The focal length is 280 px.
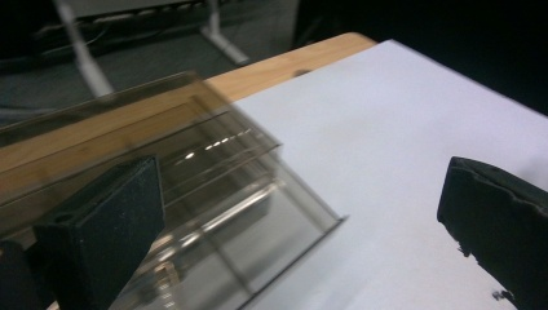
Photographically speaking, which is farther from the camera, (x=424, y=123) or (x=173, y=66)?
(x=173, y=66)

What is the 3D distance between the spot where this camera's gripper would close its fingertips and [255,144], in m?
0.11

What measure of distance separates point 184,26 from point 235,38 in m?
0.35

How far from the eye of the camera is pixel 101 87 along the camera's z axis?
1.20 meters

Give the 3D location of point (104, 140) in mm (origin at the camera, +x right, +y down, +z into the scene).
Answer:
(-158, -13, 260)

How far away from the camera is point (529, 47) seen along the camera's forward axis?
70.8 cm

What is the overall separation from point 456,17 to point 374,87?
0.58 meters

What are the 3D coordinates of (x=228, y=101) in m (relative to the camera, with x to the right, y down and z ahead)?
(-0.039, -0.046, 0.243)

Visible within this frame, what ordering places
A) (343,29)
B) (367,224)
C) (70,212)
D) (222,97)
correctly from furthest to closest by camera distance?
(343,29)
(367,224)
(222,97)
(70,212)

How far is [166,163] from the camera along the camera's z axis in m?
0.30

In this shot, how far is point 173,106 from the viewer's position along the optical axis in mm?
285

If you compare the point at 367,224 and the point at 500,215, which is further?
the point at 367,224

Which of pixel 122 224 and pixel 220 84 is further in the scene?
pixel 220 84

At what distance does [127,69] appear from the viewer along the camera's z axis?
137.1 cm

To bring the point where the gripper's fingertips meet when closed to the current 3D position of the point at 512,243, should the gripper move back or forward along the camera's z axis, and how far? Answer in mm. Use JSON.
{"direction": "back", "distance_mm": 48}

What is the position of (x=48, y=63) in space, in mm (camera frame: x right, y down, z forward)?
(-1094, -443, 1354)

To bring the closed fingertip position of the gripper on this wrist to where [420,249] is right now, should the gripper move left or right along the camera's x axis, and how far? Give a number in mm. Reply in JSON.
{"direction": "right", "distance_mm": 141}

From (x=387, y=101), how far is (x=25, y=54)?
5.718 feet

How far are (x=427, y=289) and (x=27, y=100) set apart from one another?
154.4 cm

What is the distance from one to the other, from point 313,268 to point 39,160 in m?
0.26

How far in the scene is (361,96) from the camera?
0.46 meters

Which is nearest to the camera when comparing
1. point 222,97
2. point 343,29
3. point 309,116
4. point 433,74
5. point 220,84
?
point 222,97

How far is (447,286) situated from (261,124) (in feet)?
0.90

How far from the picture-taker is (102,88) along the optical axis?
1195 mm

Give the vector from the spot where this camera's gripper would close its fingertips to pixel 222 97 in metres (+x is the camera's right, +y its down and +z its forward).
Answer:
(-0.054, -0.057, 0.134)

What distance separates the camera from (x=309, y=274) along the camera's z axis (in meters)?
0.26

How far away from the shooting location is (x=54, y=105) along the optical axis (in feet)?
3.86
